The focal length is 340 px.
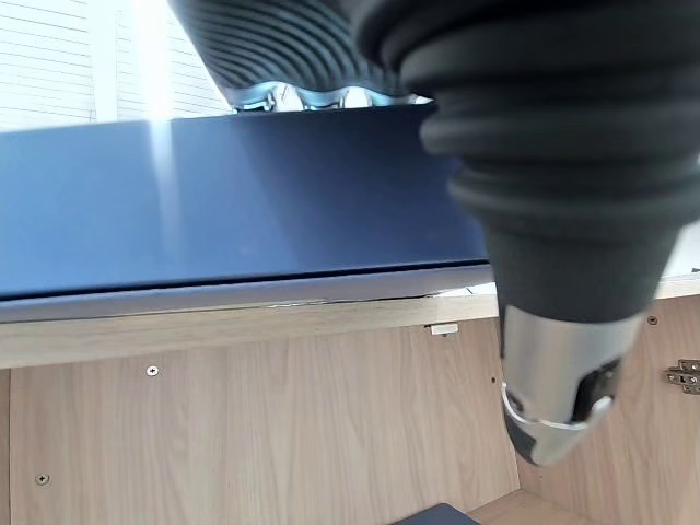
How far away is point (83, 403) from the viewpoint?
295mm

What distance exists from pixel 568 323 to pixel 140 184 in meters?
0.09

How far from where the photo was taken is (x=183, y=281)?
0.08 meters

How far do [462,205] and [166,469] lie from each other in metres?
0.37

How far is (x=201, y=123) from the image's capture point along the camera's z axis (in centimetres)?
7.4

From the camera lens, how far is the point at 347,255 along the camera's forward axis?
0.09 meters

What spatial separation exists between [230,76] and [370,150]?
40 millimetres

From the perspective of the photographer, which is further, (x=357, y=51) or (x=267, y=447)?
(x=267, y=447)

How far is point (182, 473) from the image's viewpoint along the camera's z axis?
31.8 centimetres

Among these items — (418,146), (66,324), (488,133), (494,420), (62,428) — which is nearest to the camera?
(488,133)

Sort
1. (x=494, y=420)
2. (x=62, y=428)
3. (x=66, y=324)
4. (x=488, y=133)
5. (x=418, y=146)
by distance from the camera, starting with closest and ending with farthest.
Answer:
(x=488, y=133)
(x=418, y=146)
(x=66, y=324)
(x=62, y=428)
(x=494, y=420)

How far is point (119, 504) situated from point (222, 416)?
0.345ft

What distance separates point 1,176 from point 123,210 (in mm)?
25

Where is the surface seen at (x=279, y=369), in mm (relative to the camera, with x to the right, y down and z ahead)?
(-83, 95, 361)

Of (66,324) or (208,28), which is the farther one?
(66,324)

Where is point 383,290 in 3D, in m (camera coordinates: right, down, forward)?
(0.008, 0.004, 0.110)

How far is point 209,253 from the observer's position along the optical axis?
0.260 ft

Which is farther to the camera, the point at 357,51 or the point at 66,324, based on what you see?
the point at 66,324

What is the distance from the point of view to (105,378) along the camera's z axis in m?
0.30

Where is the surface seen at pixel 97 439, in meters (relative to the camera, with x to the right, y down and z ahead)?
(-0.225, 0.139, 0.296)

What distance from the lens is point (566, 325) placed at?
63mm

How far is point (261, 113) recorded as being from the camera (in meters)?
0.08

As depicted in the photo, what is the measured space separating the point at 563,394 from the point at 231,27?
0.326 ft
